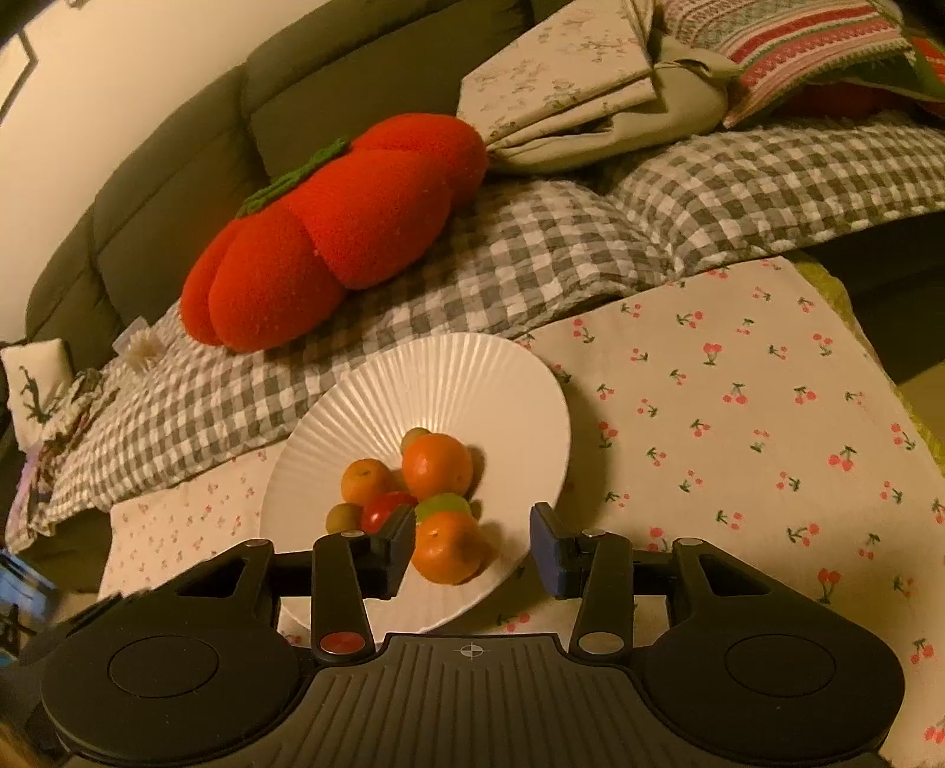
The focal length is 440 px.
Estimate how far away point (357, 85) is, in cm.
61.4
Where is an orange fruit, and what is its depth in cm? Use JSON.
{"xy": [437, 462], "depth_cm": 24.3}
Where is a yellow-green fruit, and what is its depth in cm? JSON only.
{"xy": [346, 516], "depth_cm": 24.7}
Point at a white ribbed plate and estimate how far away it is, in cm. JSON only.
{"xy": [473, 387], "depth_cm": 28.7}
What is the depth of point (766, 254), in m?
0.271
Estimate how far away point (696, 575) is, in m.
0.072
